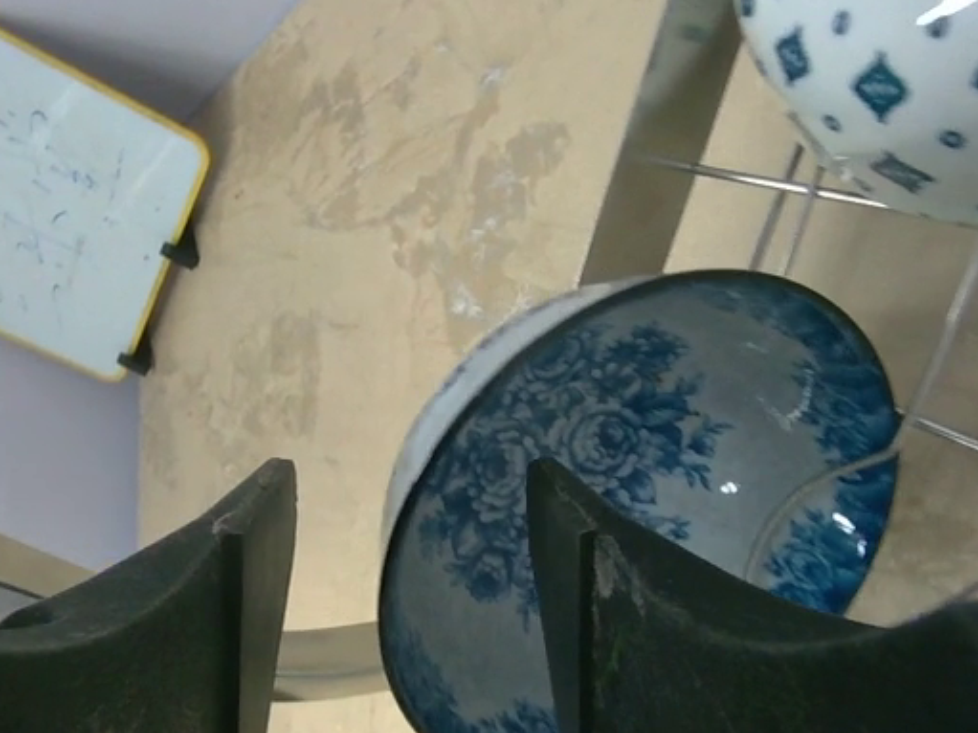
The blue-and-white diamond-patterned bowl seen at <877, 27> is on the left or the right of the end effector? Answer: From what I can see, right.
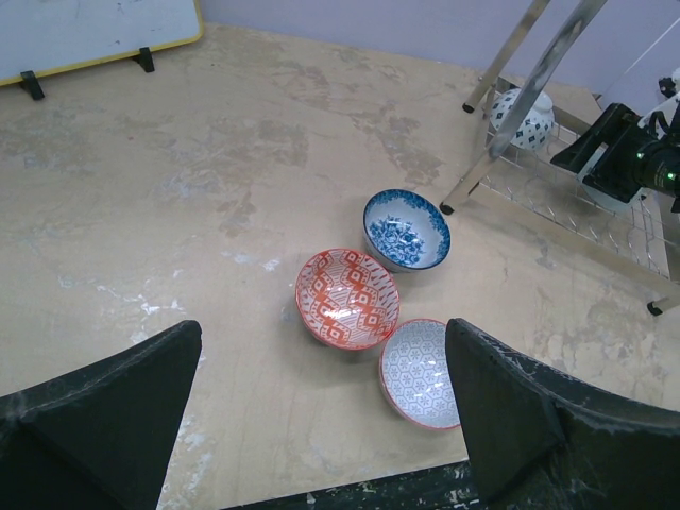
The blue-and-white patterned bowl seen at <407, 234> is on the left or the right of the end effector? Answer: From what I can see, right.
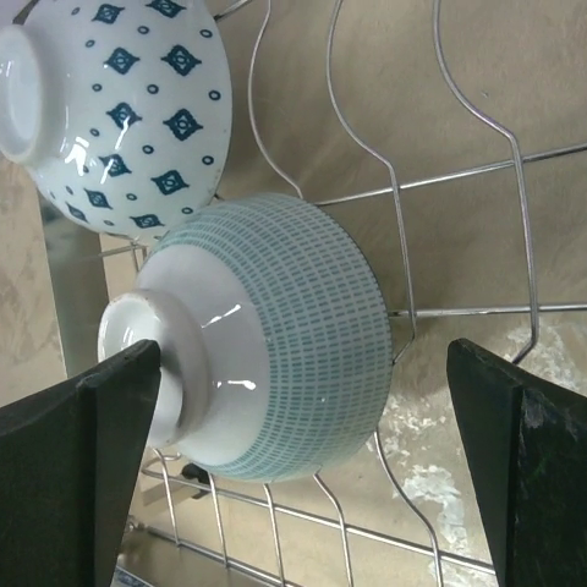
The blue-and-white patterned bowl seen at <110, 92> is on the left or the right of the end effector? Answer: From what I can see, left.
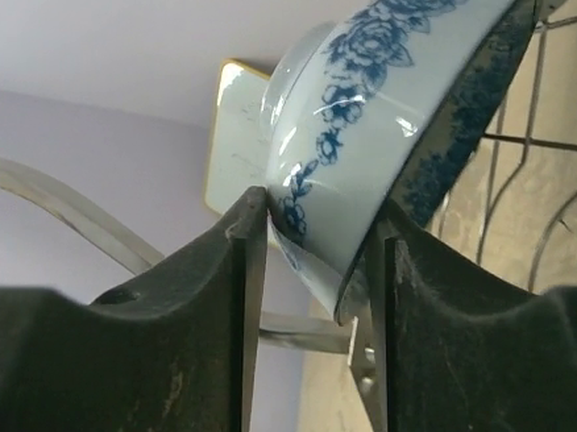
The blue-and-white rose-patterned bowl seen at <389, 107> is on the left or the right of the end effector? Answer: From what I can see, right.
